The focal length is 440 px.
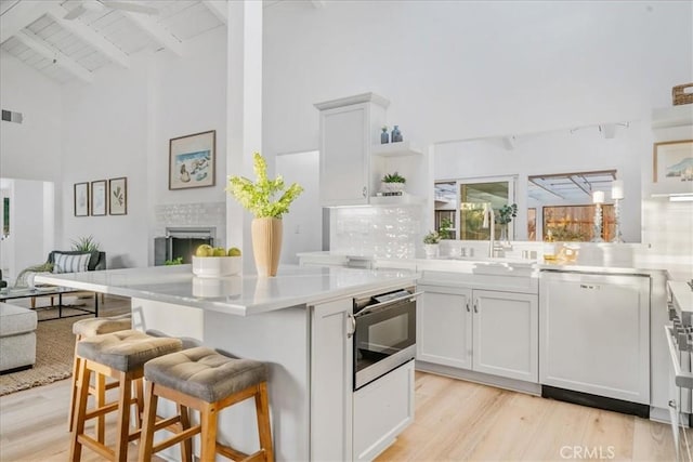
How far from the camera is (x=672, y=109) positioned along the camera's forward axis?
2.87m

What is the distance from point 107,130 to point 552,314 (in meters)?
7.38

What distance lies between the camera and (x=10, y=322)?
3.36m

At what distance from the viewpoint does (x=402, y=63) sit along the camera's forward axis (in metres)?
4.32

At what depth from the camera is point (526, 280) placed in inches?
123

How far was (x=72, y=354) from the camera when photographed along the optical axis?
3.96m

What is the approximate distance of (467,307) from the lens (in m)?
3.34

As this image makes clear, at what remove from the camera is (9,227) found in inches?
298

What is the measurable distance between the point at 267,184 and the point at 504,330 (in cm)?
206

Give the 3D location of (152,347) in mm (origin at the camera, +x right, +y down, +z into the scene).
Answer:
(-867, 522, 1962)

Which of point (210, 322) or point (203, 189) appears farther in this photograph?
point (203, 189)

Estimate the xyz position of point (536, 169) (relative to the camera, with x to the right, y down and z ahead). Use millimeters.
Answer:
(2565, -833, 5938)

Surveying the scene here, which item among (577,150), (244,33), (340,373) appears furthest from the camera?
(577,150)

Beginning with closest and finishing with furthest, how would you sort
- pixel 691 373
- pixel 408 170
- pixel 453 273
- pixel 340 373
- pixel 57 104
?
pixel 691 373 < pixel 340 373 < pixel 453 273 < pixel 408 170 < pixel 57 104

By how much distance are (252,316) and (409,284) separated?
3.06 feet

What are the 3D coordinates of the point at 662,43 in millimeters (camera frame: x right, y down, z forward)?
(2269, -1347, 3162)

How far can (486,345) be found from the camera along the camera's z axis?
3264 mm

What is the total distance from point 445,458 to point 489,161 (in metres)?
4.86

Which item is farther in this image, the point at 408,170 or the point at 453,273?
the point at 408,170

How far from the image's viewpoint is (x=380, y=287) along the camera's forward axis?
2078mm

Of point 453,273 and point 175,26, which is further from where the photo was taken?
point 175,26

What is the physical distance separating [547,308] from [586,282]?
306 mm

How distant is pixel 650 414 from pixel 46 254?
9.13 metres
